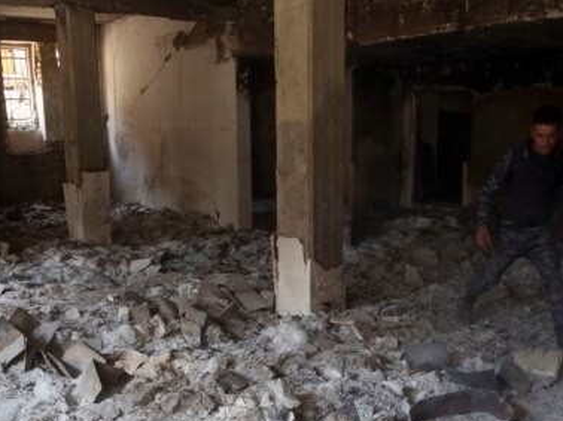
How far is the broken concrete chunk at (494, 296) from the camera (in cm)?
528.1
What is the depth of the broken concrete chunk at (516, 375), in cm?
377.6
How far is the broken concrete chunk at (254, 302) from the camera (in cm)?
524.2
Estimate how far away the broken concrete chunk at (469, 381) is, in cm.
377.0
